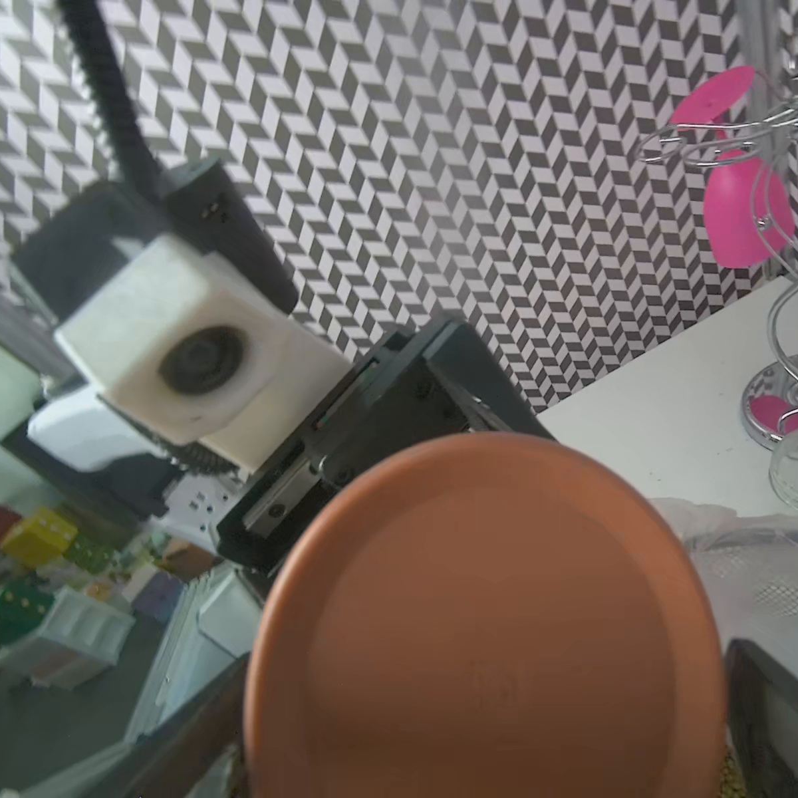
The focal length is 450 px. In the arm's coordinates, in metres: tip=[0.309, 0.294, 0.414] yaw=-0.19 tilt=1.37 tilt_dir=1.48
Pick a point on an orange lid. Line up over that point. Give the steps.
Orange lid: at (484, 622)
Spot straight below the gripper: (482, 673)
Offset right in the picture ≈ 0.009 m
Offset up in the picture ≈ -0.001 m
Picture right, in the arm's axes = (cos(yaw), sin(yaw)) = (cos(-0.19), sin(-0.19)) = (0.982, -0.189)
Picture up, in the arm's axes = (-sin(yaw), cos(yaw)) = (0.189, 0.982)
Move = offset right · picture right + offset up · picture up = 0.009 · (0.982, -0.189) + (-0.001) · (0.189, 0.982) = (0.009, -0.003) m
Goal = tip + move = (0.309, 0.294) + (0.009, -0.003) = (0.318, 0.291) m
Distance to move = √(0.009² + (-0.003)²) = 0.009 m
Already lined up (within 0.02 m)? 0.009 < 0.02, so yes
